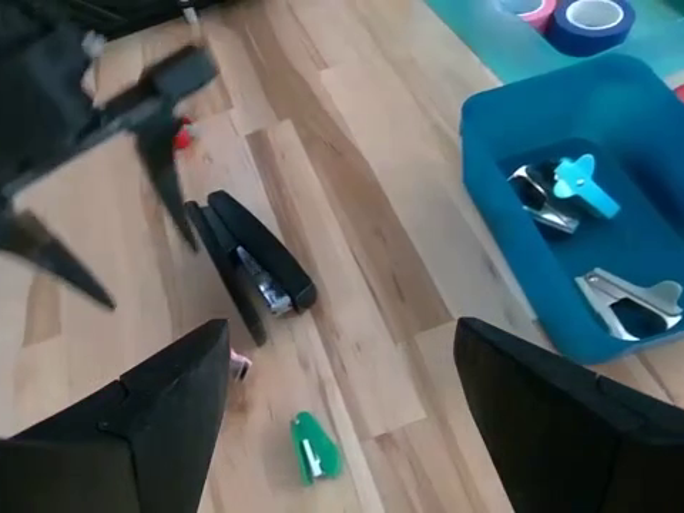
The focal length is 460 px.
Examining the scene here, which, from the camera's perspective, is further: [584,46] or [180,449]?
[584,46]

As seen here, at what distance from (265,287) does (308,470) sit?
11.8 centimetres

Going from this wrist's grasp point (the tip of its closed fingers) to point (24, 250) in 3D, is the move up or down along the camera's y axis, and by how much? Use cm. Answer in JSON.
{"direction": "up", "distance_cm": 2.2}

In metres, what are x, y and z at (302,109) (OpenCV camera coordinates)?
(-0.037, -0.137, 0.428)

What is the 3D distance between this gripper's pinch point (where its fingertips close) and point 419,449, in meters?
0.196

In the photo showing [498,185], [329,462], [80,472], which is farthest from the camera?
[498,185]

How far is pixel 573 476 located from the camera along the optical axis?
0.070 metres

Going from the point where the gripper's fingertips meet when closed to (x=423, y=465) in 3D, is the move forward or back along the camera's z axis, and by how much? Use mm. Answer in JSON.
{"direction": "forward", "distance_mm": 162}

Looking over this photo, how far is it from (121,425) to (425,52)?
1.516ft

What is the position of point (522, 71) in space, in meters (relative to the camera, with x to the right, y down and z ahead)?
(0.145, -0.149, 0.383)

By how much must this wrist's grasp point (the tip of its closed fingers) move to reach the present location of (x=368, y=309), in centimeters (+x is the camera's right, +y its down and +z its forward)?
(1.5, 1.8, 21.3)

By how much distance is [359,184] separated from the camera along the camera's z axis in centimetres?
37.8

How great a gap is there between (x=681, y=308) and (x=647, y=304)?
38 mm

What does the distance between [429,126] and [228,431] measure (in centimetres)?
29.0

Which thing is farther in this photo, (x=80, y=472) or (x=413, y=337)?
(x=413, y=337)

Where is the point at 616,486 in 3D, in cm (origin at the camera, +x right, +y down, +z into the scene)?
(3.6, 3.0, 6.3)

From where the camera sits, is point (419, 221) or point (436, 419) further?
point (419, 221)

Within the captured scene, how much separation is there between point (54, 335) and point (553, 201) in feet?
1.234

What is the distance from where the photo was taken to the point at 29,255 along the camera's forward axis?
0.728ft

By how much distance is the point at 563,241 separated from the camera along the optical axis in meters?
0.335

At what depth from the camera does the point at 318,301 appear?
32.9 centimetres

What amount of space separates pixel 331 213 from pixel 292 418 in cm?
15.8

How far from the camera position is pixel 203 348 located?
0.086m

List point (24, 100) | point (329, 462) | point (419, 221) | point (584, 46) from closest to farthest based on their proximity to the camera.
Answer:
point (24, 100) → point (329, 462) → point (419, 221) → point (584, 46)

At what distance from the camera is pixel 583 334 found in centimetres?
25.7

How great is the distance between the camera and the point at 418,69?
43.9 centimetres

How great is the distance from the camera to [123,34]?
517 mm
